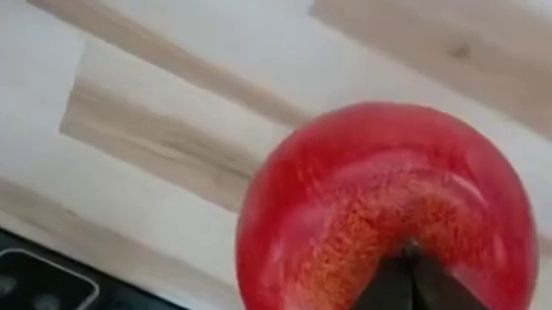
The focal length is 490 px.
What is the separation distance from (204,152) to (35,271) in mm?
85

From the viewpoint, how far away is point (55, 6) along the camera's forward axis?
8.25 inches

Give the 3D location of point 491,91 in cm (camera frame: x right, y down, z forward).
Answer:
(8.5, -2.5, 18.7)

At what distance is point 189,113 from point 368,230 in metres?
0.12

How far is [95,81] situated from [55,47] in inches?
0.75

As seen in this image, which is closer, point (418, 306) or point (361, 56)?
point (418, 306)

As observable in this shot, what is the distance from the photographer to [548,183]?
19.1cm

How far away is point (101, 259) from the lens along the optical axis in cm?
23.5

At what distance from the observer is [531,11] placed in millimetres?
178

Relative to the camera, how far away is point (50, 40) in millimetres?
213

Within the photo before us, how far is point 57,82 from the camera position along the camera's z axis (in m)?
0.22

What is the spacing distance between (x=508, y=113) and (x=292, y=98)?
87 mm

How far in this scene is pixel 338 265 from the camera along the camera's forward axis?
0.351 feet

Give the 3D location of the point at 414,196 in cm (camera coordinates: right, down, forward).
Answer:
(3.1, 0.9, 10.5)

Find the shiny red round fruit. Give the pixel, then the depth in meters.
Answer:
(382, 222), 0.106 meters

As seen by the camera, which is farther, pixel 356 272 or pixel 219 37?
pixel 219 37

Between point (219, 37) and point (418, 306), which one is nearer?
point (418, 306)

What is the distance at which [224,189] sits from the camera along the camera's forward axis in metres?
0.22
